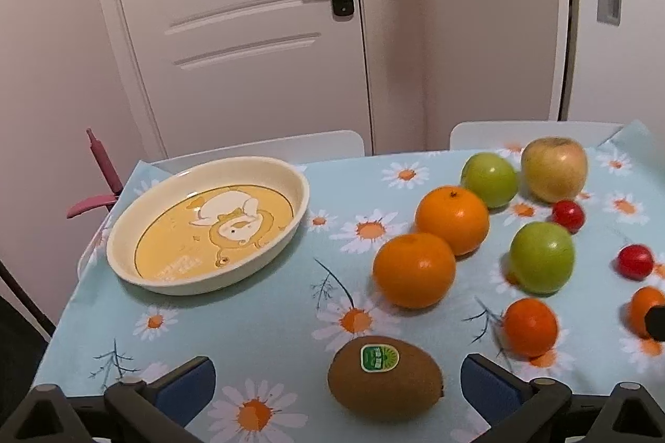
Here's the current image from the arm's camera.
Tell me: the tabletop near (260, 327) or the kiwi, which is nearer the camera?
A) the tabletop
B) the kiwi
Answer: B
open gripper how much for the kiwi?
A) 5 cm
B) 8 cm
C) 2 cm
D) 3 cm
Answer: A
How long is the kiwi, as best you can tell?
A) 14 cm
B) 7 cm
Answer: B
